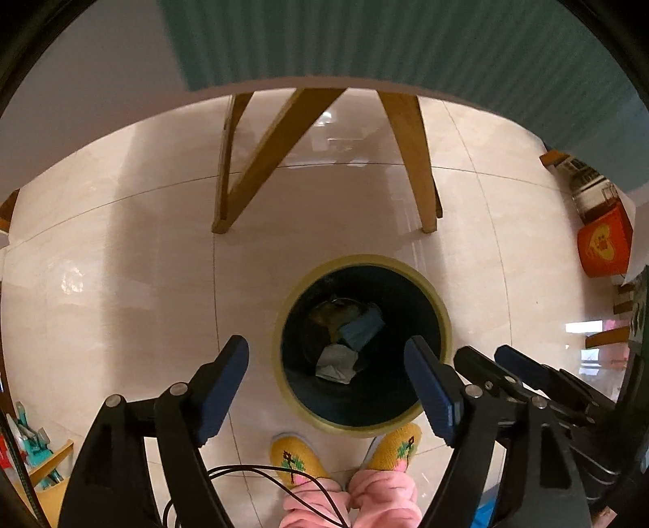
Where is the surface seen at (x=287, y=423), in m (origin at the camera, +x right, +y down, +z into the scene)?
(-0.081, 0.331, 0.485)

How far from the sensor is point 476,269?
22.86 inches

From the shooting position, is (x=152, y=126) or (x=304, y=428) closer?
(x=304, y=428)

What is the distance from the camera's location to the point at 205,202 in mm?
552

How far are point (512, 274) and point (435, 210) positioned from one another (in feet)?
1.30

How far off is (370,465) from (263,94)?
105.5cm

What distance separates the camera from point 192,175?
563mm

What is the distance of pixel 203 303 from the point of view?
516mm

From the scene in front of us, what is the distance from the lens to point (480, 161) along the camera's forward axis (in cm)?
65.4

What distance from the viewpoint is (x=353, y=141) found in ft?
2.02

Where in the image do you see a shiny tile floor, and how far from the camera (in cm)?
[121,264], 50.8 cm

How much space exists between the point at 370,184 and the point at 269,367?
0.49 metres

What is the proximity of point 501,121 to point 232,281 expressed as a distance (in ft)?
3.99

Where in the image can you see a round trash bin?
(362, 345)

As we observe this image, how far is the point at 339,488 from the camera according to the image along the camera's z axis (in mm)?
421

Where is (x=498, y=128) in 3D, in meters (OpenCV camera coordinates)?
(0.721, -0.603, 0.712)

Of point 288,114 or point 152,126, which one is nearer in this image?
point 288,114

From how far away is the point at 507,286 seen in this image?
582 millimetres
